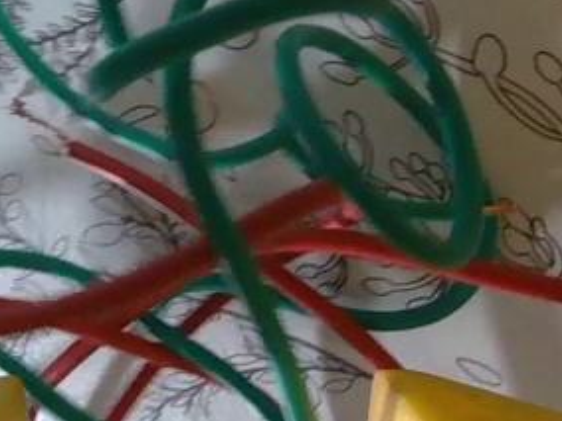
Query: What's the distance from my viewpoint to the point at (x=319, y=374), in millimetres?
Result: Roughly 131 mm
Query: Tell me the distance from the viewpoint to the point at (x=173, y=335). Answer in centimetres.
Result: Roughly 13.1 cm
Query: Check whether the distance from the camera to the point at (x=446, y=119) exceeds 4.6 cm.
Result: Yes
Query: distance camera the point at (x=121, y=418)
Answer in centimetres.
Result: Roughly 14.5 cm
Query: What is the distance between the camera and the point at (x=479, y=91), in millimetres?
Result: Roughly 106 mm
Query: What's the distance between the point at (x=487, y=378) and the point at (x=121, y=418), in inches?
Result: Roughly 2.6 in
